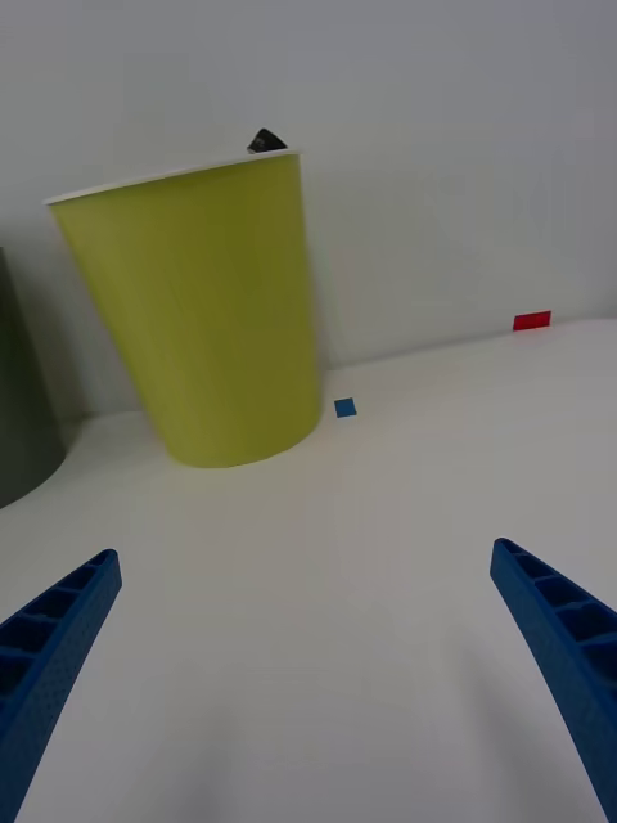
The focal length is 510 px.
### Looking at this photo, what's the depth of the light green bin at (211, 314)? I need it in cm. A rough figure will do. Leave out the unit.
37

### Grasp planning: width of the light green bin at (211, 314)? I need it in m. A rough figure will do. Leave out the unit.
0.17

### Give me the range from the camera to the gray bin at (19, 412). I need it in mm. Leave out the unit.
441

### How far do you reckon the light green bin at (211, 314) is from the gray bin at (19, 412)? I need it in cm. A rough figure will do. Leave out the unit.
21

